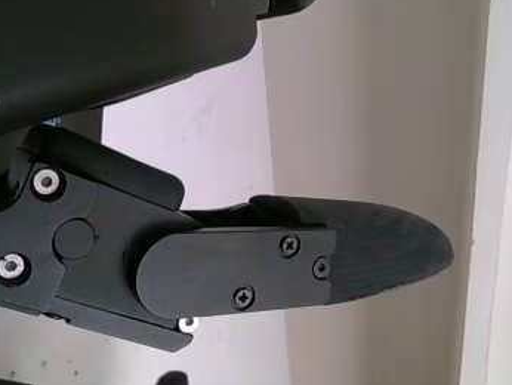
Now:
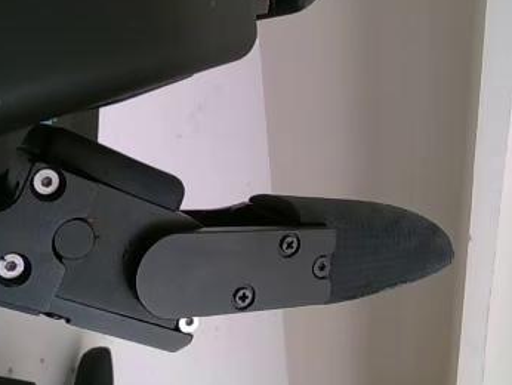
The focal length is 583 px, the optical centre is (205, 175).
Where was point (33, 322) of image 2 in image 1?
[34, 323]
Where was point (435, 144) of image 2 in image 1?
[438, 147]
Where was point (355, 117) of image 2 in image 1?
[358, 120]
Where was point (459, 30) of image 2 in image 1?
[462, 33]
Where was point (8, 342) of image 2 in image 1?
[9, 345]
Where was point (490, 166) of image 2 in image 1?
[493, 170]
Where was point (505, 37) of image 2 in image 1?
[508, 40]
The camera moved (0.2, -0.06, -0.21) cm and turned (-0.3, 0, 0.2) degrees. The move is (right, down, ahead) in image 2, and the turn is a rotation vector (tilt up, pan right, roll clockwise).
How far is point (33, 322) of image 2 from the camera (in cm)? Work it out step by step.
Match in image 1: (34, 323)
Lens distortion: small
Without the rotation = (34, 323) rotated by (0.3, 0, -0.2) degrees = (35, 320)
Disparity in x = 35 − 33 = 2 px, too small to triangulate
Estimated depth ≈ 29.0 cm
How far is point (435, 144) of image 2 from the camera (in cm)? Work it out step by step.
Match in image 1: (438, 147)
Lens distortion: small
Without the rotation = (438, 147) rotated by (0.3, 0, -0.2) degrees = (438, 143)
Disparity in x = 438 − 435 = 3 px, too small to triangulate
Estimated depth ≈ 57.1 cm
